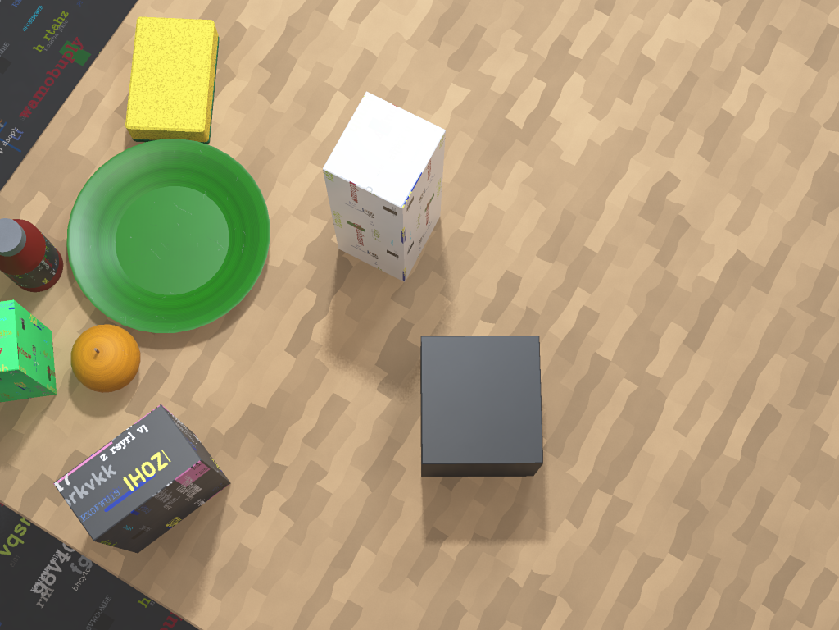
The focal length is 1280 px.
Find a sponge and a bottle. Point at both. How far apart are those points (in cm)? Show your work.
Sponge: at (172, 79), depth: about 118.8 cm
Bottle: at (28, 256), depth: about 110.4 cm
Gap across the image: about 19.9 cm
Depth gap = 118.8 - 110.4 = 8.4 cm
Total distance = sqrt(gap across the image^2 + depth gap^2) = sqrt(19.9^2 + 8.4^2) = 21.6 cm
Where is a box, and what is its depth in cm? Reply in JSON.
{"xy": [386, 185], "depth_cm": 97.6}
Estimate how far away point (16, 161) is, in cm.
217.7
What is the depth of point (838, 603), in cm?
111.2
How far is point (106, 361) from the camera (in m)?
1.105
